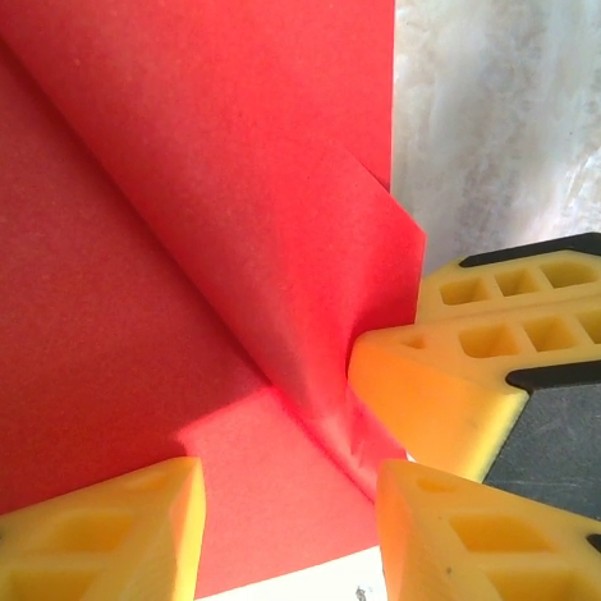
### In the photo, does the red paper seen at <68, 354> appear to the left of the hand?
Yes.

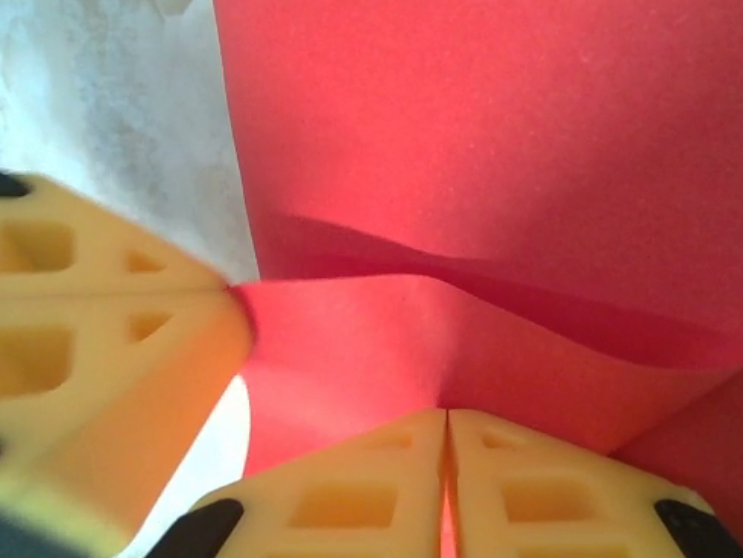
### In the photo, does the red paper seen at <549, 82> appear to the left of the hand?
No.

